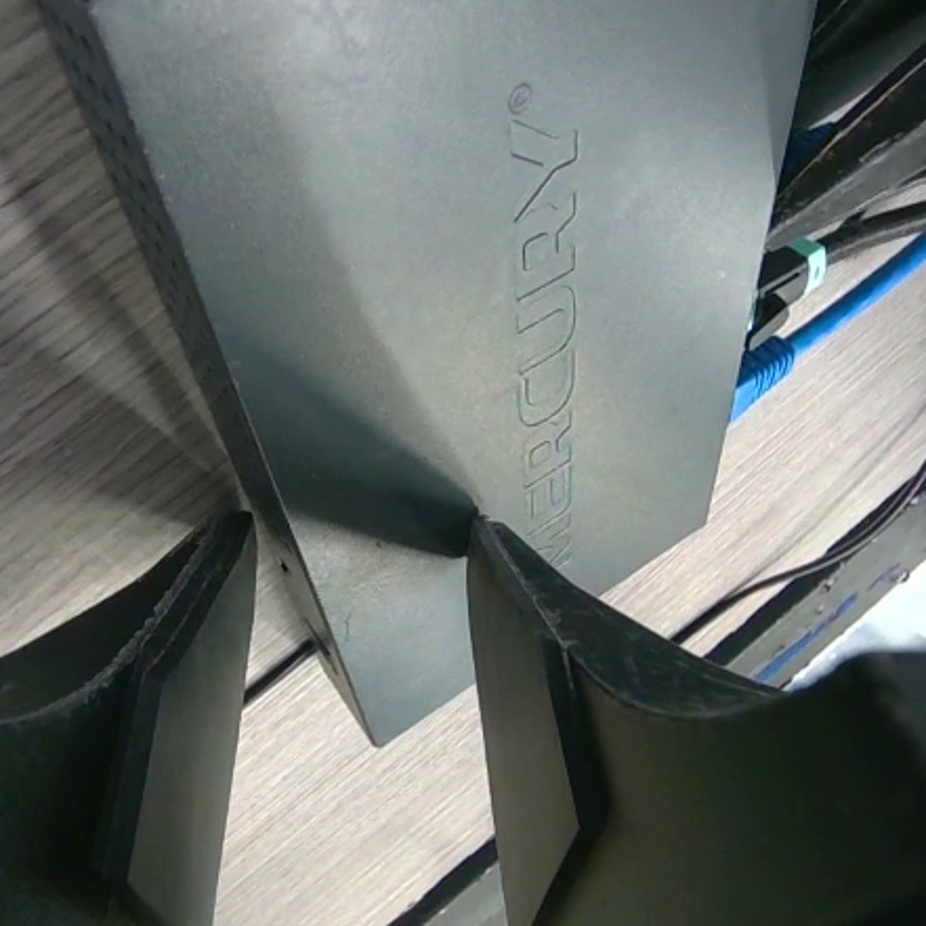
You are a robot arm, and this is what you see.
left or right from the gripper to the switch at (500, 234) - Right.
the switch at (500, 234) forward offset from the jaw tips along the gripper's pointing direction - 0.8 cm.
